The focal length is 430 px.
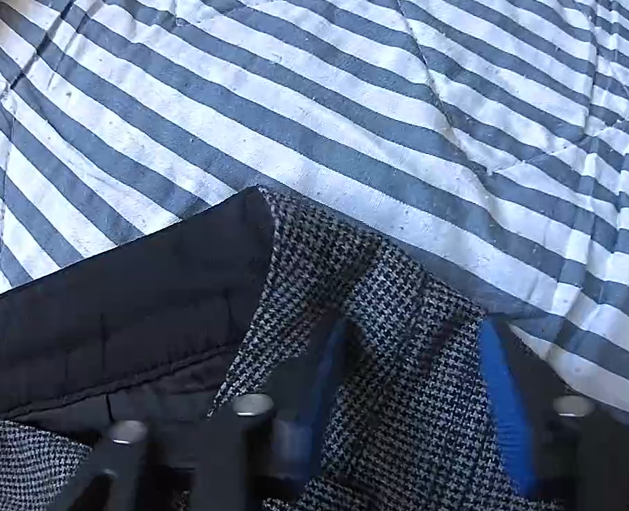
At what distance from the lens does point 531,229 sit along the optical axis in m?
0.135

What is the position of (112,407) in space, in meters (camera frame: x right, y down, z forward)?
(-0.070, 0.051, 0.126)

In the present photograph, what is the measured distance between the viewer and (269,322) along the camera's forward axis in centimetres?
11.6

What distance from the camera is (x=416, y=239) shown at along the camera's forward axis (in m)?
0.136

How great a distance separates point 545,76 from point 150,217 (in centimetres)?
16.8

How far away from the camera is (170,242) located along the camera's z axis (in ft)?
0.446

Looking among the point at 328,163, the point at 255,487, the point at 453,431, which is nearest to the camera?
the point at 255,487

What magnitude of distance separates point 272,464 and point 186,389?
0.218 feet

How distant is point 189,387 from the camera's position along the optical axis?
0.127 metres

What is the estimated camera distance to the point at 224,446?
7.1cm

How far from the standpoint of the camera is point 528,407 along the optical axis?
7.4cm

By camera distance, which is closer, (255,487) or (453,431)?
(255,487)

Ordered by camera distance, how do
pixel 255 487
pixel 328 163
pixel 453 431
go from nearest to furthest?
pixel 255 487
pixel 453 431
pixel 328 163

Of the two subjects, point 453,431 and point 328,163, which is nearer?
point 453,431

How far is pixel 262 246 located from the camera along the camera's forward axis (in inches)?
5.07

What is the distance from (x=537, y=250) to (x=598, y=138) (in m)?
0.063

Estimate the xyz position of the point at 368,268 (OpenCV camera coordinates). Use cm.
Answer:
(1.6, 0.4, 12.4)

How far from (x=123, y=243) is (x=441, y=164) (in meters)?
0.115

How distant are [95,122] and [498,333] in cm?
16.3

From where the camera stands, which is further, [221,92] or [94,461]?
[221,92]

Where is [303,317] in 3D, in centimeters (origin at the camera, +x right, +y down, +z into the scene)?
(-0.3, 1.7, 11.7)

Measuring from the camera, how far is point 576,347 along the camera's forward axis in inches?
4.93

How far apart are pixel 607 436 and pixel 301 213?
0.317ft
